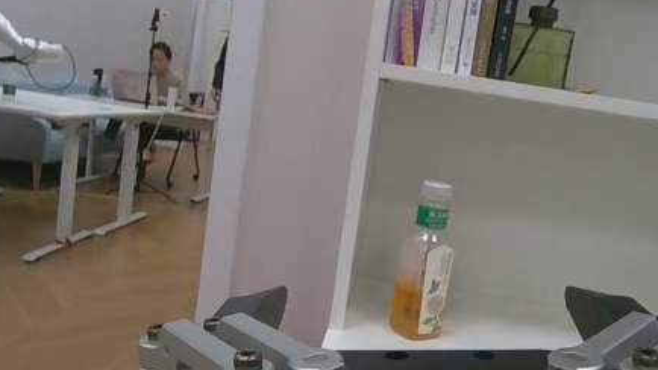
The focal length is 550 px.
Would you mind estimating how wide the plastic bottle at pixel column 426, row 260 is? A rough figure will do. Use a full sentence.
The real-world width of the plastic bottle at pixel column 426, row 260 is close to 61 mm.
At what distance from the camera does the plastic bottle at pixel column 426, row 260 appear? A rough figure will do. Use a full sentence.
From the lens, the plastic bottle at pixel column 426, row 260 is about 657 mm away.
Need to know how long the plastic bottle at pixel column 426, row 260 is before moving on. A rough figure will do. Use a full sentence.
At full length, the plastic bottle at pixel column 426, row 260 measures close to 194 mm.
